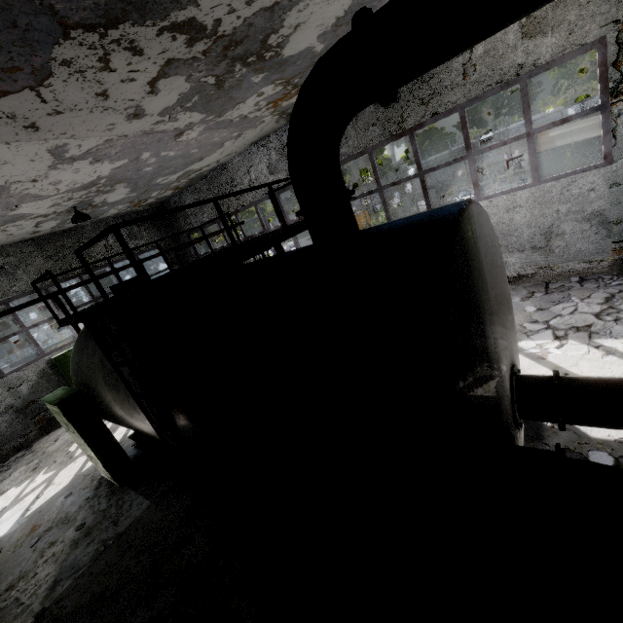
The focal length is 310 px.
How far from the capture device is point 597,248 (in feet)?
25.4

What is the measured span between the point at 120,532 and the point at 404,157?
45077 millimetres

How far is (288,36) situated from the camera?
211 inches

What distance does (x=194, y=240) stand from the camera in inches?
430

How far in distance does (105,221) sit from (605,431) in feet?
58.3

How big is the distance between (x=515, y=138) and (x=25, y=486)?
16108 mm

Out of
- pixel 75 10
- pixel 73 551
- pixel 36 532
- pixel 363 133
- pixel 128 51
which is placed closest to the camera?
pixel 75 10

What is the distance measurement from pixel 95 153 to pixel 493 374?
8.68 metres

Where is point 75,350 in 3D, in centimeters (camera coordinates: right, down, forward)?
(-571, 95, 754)

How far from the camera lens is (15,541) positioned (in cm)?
682

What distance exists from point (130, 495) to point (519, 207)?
11668 mm

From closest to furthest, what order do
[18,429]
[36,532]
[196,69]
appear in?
[196,69] → [36,532] → [18,429]

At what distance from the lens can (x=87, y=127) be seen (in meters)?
5.67

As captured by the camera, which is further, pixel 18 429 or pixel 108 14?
pixel 18 429

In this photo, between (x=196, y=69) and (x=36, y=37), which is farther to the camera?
(x=196, y=69)

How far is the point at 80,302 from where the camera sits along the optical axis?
108 feet

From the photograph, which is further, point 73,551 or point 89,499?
point 89,499

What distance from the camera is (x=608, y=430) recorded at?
431 centimetres

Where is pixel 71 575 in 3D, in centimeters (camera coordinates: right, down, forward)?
(-418, 460, 542)

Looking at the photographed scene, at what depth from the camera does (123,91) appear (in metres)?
5.04

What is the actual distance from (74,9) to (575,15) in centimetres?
879

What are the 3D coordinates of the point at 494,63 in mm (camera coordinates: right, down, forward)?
(4234, -5716, 7188)

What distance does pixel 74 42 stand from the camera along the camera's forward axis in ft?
12.1
